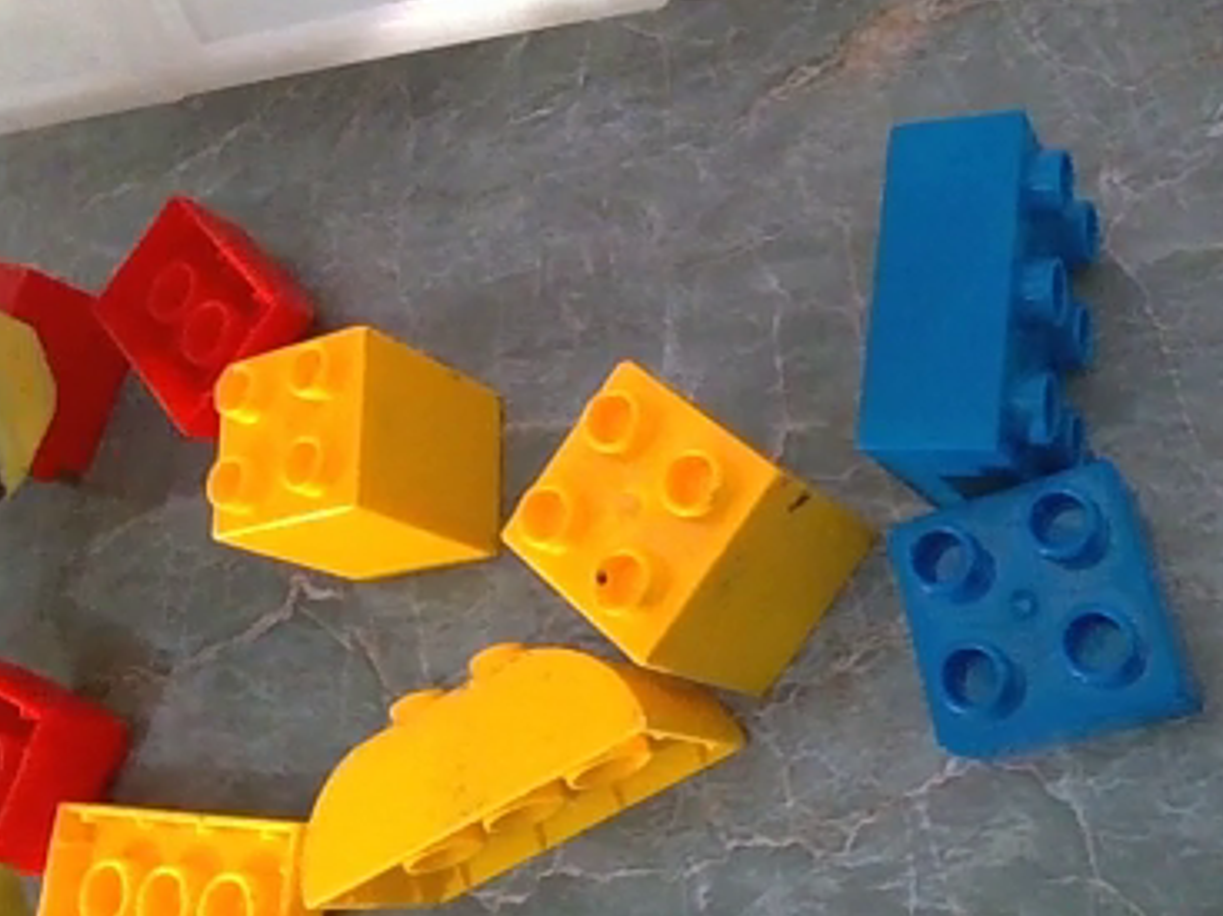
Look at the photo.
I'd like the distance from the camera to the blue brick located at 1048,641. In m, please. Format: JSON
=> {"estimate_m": 0.165}
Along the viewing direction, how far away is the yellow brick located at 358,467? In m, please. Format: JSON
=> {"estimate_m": 0.206}
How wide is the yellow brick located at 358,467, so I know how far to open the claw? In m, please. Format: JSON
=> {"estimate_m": 0.048}
